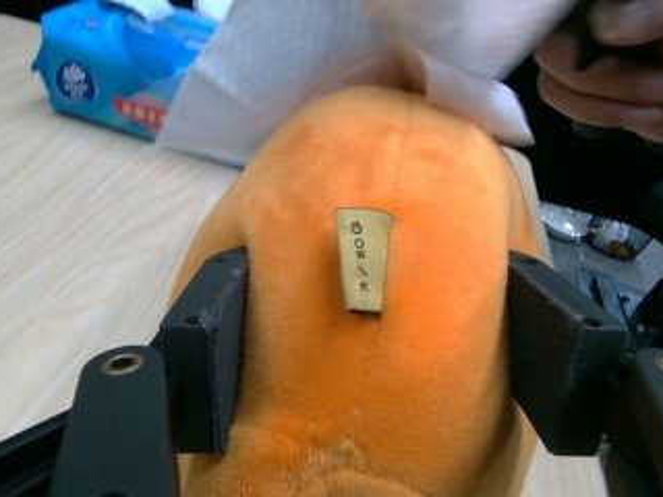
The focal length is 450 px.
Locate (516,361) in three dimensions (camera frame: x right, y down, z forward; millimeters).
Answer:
(36, 22, 87)

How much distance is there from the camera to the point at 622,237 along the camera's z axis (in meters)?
1.509

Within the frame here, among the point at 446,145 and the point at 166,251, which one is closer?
the point at 446,145

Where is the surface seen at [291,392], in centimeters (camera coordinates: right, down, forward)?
(-0.7, 2.5, 7.9)

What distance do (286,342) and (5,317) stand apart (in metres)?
0.179

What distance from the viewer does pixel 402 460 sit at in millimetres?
74

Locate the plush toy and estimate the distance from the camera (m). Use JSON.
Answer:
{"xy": [409, 156], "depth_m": 0.103}

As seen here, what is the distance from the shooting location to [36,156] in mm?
296

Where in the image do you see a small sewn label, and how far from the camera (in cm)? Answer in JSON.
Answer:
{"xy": [363, 257], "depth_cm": 8.5}

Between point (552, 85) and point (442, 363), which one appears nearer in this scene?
point (442, 363)

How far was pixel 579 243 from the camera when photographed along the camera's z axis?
1551mm

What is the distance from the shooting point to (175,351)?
0.225ft

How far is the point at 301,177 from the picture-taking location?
0.325 feet

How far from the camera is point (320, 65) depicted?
14.2 centimetres

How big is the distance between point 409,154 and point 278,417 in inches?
2.48

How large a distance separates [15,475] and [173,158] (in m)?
0.289

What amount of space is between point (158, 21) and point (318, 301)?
318 mm

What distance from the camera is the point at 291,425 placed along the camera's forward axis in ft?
0.253

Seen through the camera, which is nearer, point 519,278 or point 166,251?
point 519,278
